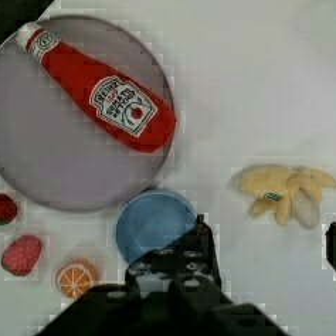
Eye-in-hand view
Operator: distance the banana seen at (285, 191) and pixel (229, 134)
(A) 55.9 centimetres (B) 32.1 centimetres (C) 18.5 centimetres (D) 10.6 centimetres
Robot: (D)
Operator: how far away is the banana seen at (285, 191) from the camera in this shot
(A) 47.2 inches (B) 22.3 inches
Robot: (B)
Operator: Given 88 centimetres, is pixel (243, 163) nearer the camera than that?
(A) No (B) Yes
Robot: (B)
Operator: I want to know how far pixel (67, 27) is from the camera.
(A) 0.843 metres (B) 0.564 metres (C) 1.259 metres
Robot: (B)
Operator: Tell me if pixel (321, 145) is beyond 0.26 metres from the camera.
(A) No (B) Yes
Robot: (B)
